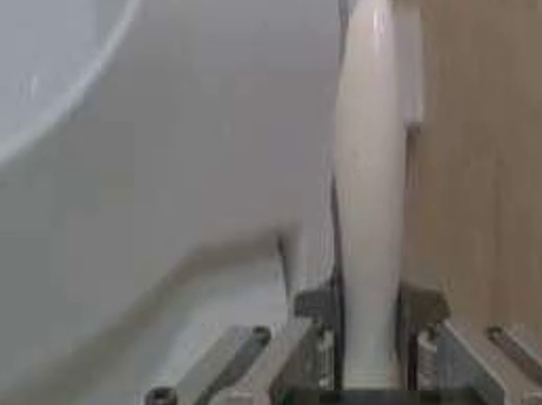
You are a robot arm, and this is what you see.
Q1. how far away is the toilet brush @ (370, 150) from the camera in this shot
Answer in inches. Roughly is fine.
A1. About 7 in from the camera.

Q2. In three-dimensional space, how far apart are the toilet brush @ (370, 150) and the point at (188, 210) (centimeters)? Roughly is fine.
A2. Roughly 12 cm.

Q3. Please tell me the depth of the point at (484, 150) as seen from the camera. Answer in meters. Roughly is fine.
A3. Its depth is about 0.61 m.

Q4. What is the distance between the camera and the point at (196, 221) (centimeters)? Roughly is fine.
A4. Estimated at 29 cm.

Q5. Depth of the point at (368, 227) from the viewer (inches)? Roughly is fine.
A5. I'd estimate 7 in.

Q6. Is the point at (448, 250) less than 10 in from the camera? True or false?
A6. False

